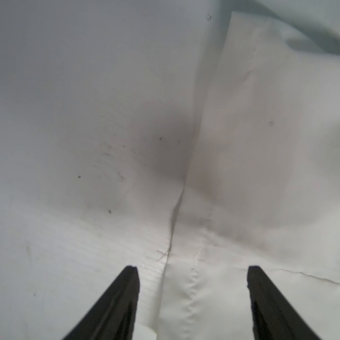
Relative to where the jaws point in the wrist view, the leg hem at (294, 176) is 2 centimetres up.
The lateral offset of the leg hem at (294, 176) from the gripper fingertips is 7 centimetres to the right.
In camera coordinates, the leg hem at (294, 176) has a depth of 14 centimetres.
